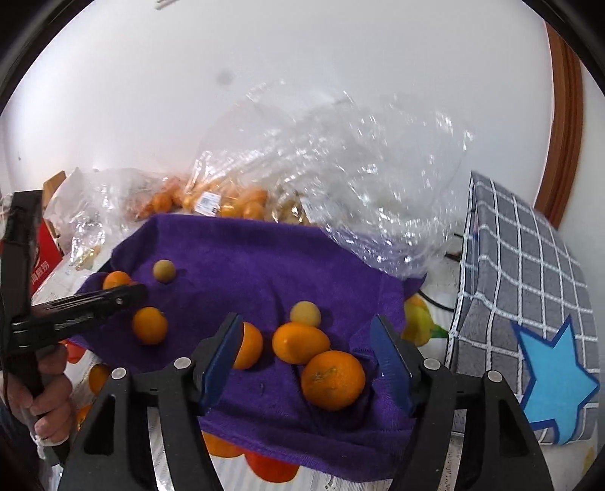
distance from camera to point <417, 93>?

about 276 mm

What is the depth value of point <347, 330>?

about 187 mm

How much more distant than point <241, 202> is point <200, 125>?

about 50 mm

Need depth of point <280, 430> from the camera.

about 102 mm

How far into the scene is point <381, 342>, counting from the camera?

about 94 mm

